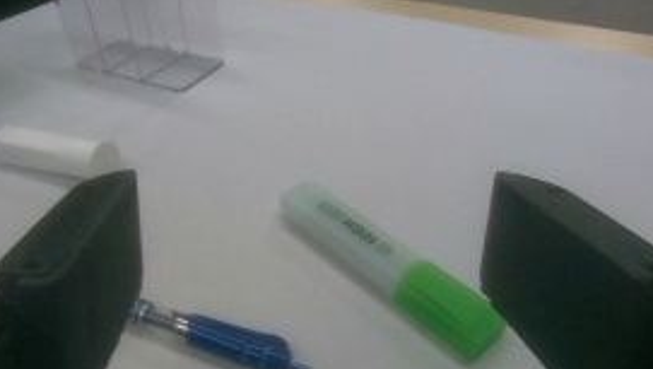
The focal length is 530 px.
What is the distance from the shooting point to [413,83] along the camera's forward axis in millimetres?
391

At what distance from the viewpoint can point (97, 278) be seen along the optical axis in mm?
74

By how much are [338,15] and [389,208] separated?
282mm

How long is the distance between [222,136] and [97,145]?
0.082 metres

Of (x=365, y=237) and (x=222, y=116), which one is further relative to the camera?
(x=222, y=116)

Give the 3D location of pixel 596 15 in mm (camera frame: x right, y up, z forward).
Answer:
(1026, 650, 2115)

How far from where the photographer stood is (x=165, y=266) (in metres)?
0.250

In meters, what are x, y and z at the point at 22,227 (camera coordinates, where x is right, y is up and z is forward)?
(-0.167, -0.024, 0.270)

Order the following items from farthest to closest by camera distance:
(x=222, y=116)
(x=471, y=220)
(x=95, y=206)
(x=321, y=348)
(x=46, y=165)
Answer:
(x=222, y=116), (x=46, y=165), (x=471, y=220), (x=321, y=348), (x=95, y=206)

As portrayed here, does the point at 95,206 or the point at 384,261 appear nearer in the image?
the point at 95,206

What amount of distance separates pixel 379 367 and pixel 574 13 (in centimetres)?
229.2

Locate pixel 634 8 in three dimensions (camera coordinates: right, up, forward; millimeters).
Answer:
(1120, 647, 2033)

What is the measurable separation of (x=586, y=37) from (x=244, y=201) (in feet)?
1.224

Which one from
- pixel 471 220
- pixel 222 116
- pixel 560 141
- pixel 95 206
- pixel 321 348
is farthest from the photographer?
pixel 222 116

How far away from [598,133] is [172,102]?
0.923 ft

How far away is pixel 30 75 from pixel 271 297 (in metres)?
0.327

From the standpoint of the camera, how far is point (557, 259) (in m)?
0.082

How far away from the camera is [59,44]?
0.470m

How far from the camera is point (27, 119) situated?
36.2 centimetres

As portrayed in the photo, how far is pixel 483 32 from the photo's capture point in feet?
1.505

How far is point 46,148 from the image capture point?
29.7 cm

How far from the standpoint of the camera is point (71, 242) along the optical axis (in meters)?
0.069

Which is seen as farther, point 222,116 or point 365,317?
point 222,116
